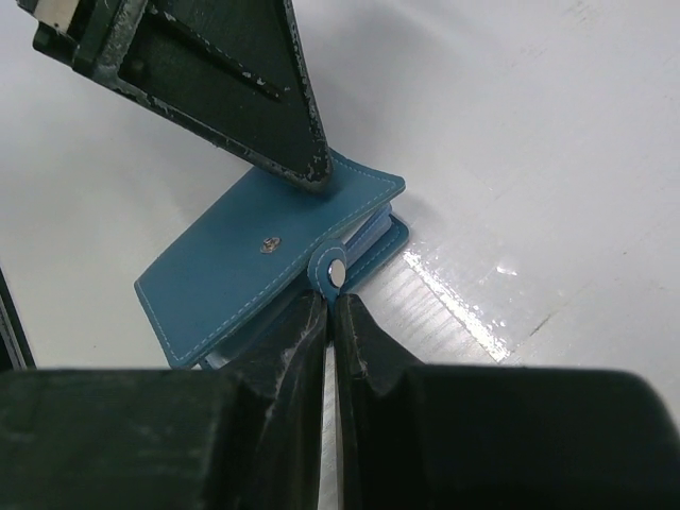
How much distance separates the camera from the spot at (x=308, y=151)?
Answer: 14.9 centimeters or so.
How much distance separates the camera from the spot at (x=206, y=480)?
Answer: 2.9 centimeters or so.
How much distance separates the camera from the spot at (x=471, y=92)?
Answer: 19.4 centimeters or so.
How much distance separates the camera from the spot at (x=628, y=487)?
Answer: 2.8 centimeters or so.
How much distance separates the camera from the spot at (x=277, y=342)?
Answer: 9.5 centimeters or so.
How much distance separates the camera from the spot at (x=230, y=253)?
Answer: 15.2 centimeters or so.
